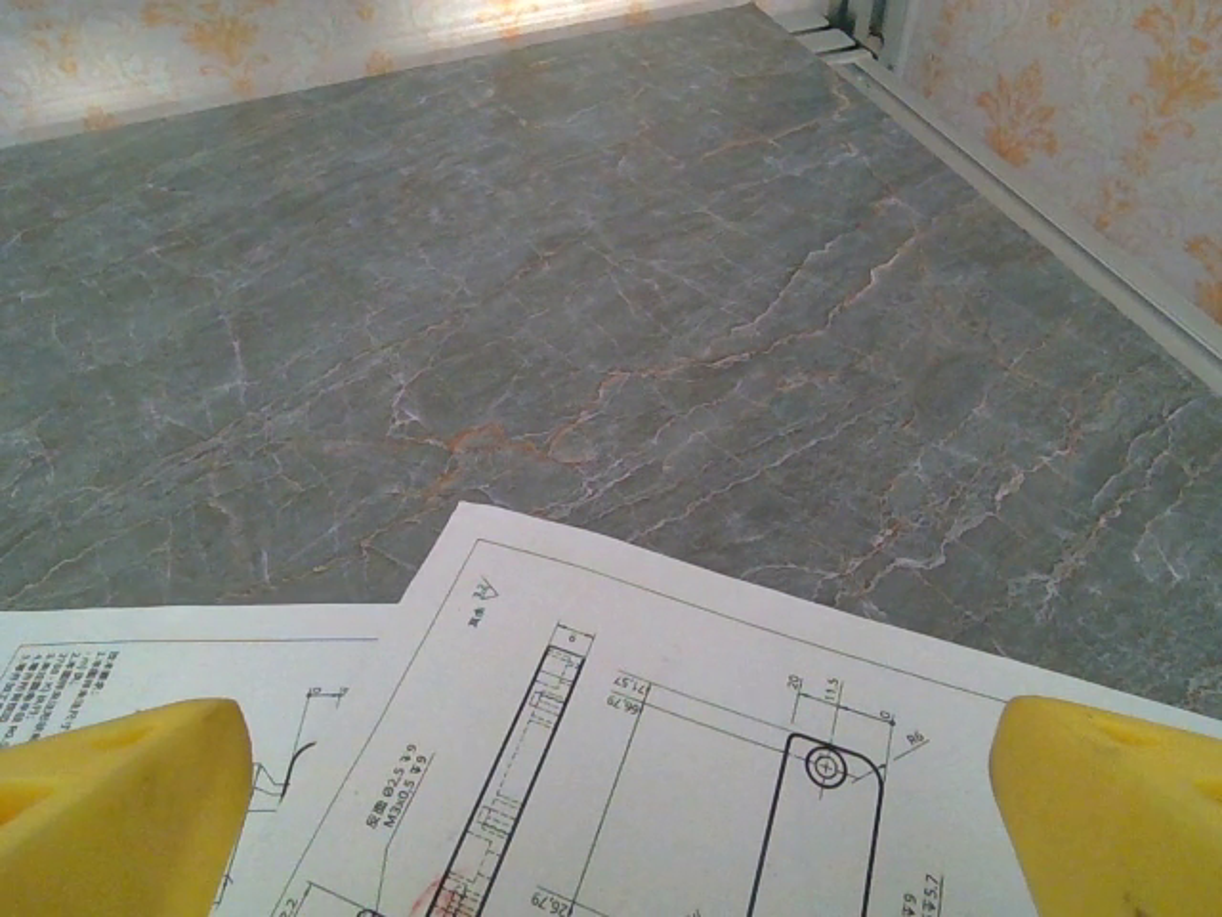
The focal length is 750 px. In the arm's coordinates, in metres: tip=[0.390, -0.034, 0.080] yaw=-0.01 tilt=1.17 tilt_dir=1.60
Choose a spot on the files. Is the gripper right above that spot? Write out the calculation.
Files: at (631, 746)
Where the gripper would land: (649, 857)
Offset right in the image ≈ -0.003 m
Offset up in the image ≈ 0.021 m
Image right, in the arm's axes = (cos(yaw), sin(yaw)) = (cos(-0.01), sin(-0.01)) = (1.000, -0.010)
Image up, in the arm's axes = (-sin(yaw), cos(yaw)) = (0.010, 1.000)
Move = offset right × image right + offset up × image up = -0.003 × (1.000, -0.010) + 0.021 × (0.010, 1.000) = (-0.003, 0.021) m
Goal = tip + move = (0.390, -0.034) + (-0.003, 0.021) = (0.387, -0.013) m
Length of the move = √((-0.003)² + 0.021²) = 0.021 m
Lined up (within 0.02 m)? 0.021 ≥ 0.02, so no
